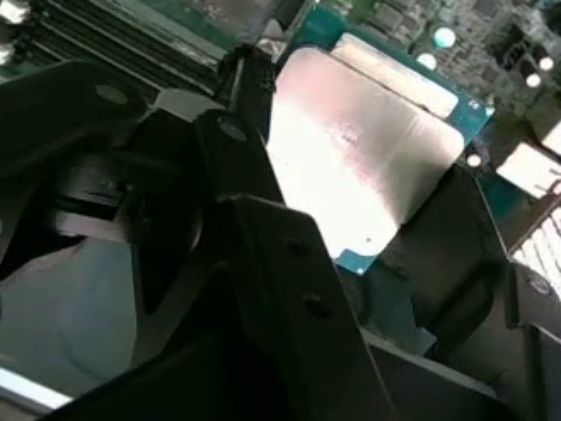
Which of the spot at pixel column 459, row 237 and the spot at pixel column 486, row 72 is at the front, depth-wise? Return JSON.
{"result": "spot at pixel column 459, row 237"}

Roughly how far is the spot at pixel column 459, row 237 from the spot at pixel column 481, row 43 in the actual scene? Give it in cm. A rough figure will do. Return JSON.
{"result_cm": 16}

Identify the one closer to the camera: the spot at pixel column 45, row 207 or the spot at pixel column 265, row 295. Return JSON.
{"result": "spot at pixel column 265, row 295"}

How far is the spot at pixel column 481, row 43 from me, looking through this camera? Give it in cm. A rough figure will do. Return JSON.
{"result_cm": 27}

